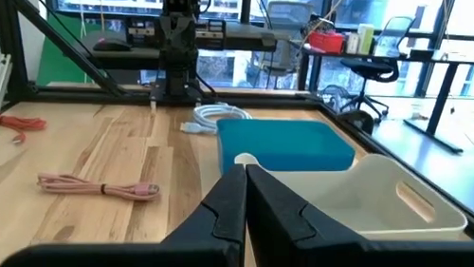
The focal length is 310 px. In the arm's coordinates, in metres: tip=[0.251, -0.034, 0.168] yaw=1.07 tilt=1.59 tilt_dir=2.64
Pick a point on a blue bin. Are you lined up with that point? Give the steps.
Blue bin: pixel (280, 136)
Spot straight below the gripper: below the image
Gap right in the image: about 0.097 m
Gap up in the image: about 0.377 m
Image right, in the arm's axes = (cos(yaw), sin(yaw)) = (cos(1.07), sin(1.07)) = (0.480, 0.877)
Image up, in the arm's axes = (-sin(yaw), cos(yaw)) = (-0.877, 0.480)
Move = gap right * image right + gap up * image up = 0.097 * (0.480, 0.877) + 0.377 * (-0.877, 0.480) = (-0.284, 0.266) m
Goal = tip + move = (0.251, -0.034) + (-0.284, 0.266) = (-0.033, 0.232) m
Length of the move = sqrt((-0.284)^2 + 0.266^2) = 0.389 m
Lined up (within 0.02 m)? 0.389 >= 0.02, so no
